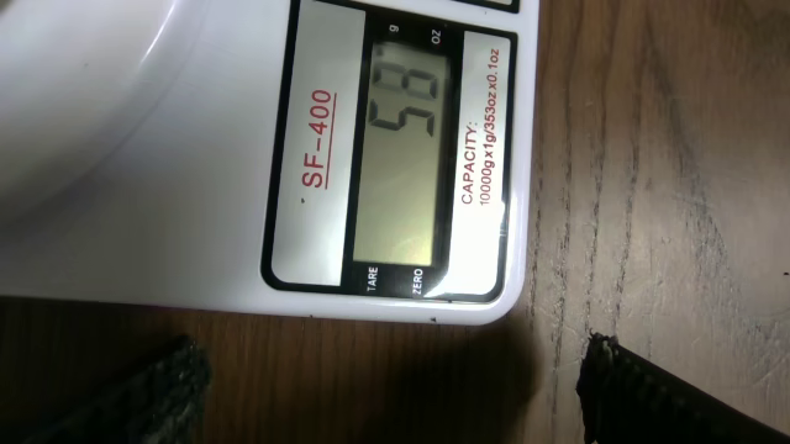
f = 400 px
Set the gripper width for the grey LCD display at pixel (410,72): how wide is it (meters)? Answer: The grey LCD display at pixel (410,72): about 0.018 m.
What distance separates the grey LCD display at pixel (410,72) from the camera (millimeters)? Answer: It's about 98 mm away.
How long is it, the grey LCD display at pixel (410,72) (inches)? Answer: It's 2.1 in long.
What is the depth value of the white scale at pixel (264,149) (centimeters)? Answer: 9.0 cm.
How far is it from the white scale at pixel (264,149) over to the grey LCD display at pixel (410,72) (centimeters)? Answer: Just about 4.0 cm.
